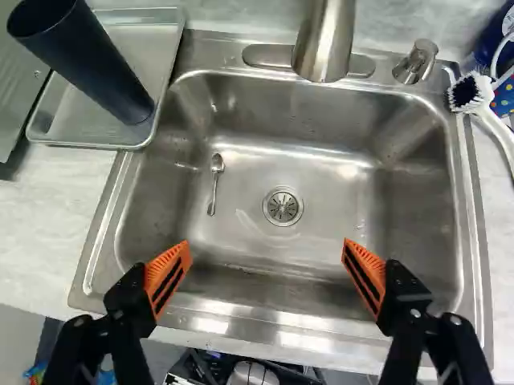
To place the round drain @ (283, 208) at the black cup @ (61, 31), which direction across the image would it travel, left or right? Left
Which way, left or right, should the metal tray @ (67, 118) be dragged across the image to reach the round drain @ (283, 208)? Right
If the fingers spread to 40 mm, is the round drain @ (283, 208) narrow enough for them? No
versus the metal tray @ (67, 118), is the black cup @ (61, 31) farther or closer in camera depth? Closer
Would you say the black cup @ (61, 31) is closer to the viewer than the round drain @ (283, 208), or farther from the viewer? Closer
